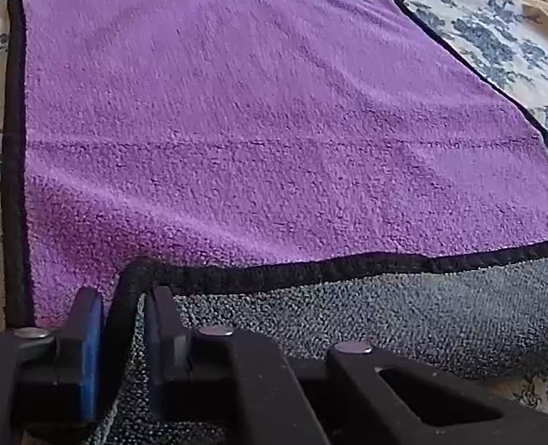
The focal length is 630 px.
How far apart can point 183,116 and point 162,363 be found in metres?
0.19

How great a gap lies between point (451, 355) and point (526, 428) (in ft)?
0.37

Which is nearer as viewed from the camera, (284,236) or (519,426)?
(519,426)

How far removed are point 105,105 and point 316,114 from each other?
102 mm

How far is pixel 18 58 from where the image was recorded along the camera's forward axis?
28.0cm

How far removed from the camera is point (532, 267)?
0.24 meters

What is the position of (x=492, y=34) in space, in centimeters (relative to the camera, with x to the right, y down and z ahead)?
(18.6, -14.6, 48.0)

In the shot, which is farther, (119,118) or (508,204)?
(508,204)

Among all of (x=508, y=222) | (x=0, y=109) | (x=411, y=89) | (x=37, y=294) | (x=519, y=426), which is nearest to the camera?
(x=519, y=426)

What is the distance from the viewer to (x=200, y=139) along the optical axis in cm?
26.5

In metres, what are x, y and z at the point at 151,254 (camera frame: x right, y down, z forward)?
(-0.041, 0.011, 0.206)

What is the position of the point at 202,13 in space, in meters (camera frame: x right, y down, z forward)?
(-0.041, -0.127, 0.366)

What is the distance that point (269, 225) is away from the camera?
23.6 cm

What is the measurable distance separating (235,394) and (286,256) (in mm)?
139

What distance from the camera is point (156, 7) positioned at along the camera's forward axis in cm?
35.9

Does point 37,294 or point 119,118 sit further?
point 119,118

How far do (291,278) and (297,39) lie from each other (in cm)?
21.5

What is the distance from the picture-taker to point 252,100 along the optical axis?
299 millimetres

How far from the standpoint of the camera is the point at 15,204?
20.7 centimetres

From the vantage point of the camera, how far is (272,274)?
0.19 metres

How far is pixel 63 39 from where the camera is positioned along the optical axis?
304mm

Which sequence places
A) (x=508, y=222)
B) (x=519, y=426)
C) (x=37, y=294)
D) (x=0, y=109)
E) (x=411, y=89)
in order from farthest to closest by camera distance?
(x=411, y=89) → (x=508, y=222) → (x=0, y=109) → (x=37, y=294) → (x=519, y=426)

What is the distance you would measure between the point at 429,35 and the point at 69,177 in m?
0.30
